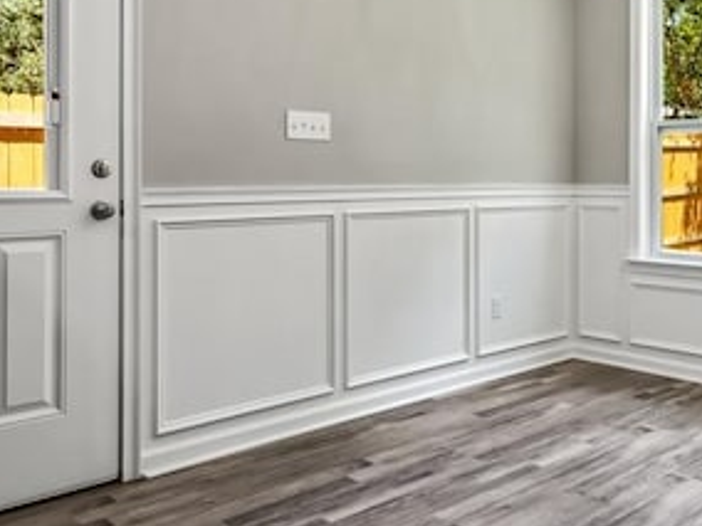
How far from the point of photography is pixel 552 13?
4526 millimetres

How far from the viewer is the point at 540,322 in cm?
465

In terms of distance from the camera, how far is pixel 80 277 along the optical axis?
307cm

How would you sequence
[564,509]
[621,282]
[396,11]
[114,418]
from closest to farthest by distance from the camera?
[564,509], [114,418], [396,11], [621,282]

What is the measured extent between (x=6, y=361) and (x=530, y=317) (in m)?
2.65

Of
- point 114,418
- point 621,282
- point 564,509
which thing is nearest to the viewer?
point 564,509

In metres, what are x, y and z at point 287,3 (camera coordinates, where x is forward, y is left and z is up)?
(3.44, 0.26, 1.09)

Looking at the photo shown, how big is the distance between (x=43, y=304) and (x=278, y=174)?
3.26ft

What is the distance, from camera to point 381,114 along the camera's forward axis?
382 centimetres

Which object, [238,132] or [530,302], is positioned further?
[530,302]

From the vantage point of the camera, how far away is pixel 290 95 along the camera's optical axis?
3.50 meters

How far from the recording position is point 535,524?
2631mm

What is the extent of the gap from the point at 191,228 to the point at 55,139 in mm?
578

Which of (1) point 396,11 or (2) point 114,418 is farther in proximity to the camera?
(1) point 396,11

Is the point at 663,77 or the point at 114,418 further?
the point at 663,77

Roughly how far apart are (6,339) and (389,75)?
1.88m

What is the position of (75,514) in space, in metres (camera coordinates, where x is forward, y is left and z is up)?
(2.98, 0.85, -0.79)

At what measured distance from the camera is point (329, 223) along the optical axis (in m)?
3.68

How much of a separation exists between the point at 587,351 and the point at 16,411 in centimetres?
300

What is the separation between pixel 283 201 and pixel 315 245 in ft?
0.84

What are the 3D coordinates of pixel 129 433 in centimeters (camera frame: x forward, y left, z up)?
(323, 76, -59)

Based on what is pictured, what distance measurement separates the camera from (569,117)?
4.70 metres

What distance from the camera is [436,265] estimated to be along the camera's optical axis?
13.5 ft
